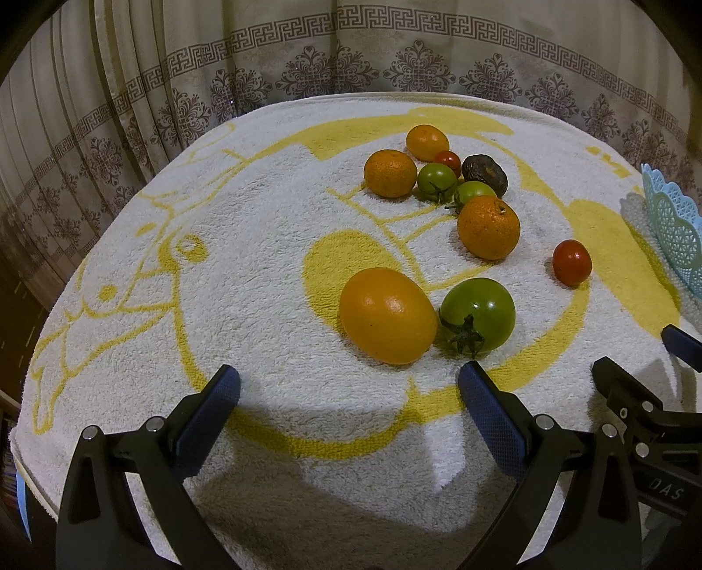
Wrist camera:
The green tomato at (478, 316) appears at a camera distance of 4 in.
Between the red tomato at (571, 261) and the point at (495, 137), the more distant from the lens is the point at (495, 137).
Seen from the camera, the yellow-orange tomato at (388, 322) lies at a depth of 4 in.
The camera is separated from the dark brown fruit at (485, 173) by 7 in.
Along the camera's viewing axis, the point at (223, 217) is 7 in out.
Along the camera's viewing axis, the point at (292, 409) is 4 in out.
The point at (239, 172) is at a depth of 9 in.
